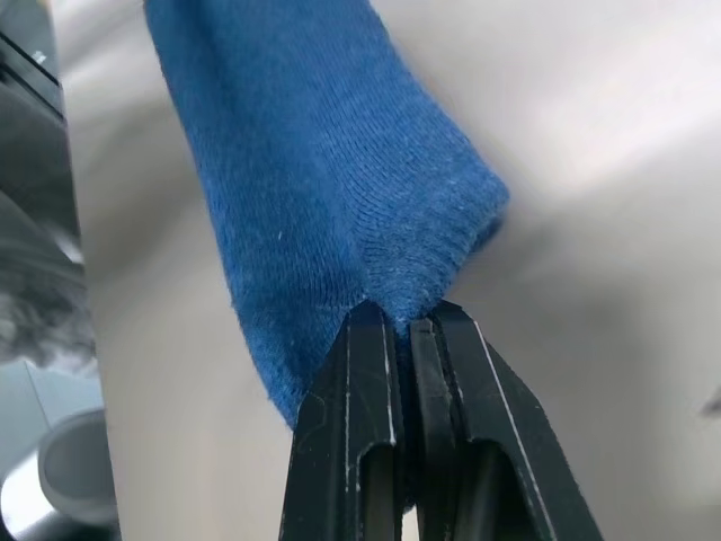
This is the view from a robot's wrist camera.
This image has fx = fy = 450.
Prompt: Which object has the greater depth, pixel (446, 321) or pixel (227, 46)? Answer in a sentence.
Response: Between pixel (446, 321) and pixel (227, 46), the greater distance from the camera belongs to pixel (227, 46).

